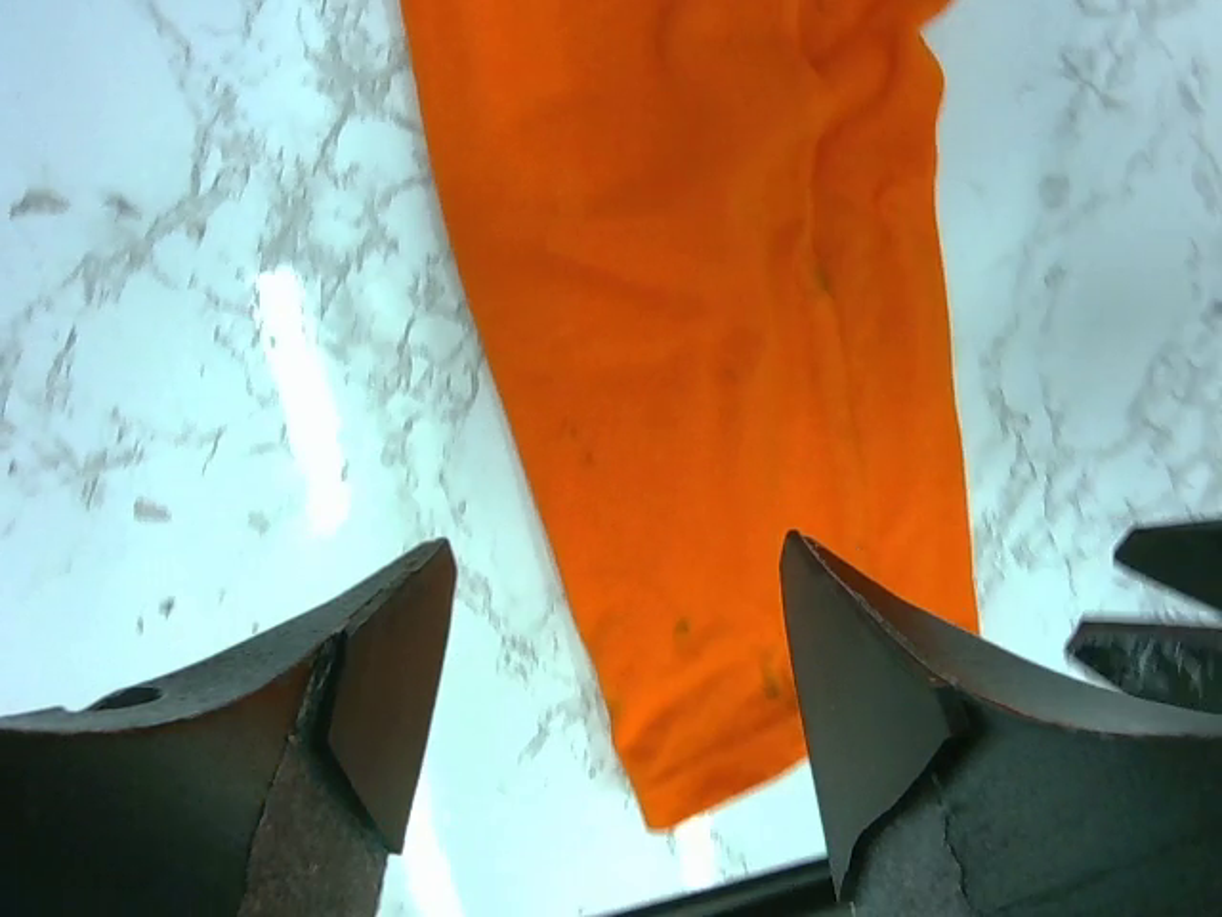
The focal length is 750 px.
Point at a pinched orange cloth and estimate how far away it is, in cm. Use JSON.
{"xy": [684, 186], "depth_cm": 22.7}
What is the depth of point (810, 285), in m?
0.248
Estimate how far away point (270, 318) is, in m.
0.223
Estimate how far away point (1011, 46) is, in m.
0.246
